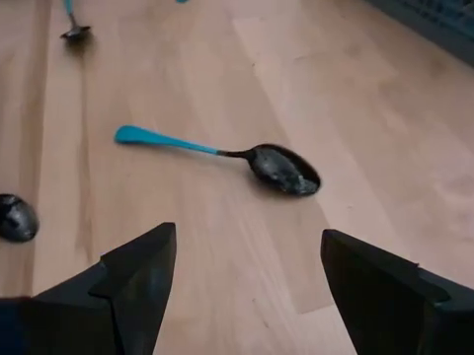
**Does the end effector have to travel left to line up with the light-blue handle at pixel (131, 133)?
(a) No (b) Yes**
(b)

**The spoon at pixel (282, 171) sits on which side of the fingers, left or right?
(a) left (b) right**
(b)

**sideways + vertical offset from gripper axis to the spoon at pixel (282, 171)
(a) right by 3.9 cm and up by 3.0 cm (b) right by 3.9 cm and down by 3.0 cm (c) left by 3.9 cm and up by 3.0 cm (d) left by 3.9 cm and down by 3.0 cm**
(b)

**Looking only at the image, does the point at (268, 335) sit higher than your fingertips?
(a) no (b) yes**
(a)

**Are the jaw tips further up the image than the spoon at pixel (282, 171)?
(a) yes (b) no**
(b)

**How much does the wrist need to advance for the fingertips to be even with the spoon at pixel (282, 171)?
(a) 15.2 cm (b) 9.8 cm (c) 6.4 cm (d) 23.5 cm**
(a)

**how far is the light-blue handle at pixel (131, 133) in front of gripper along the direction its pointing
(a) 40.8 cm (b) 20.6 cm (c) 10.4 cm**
(b)

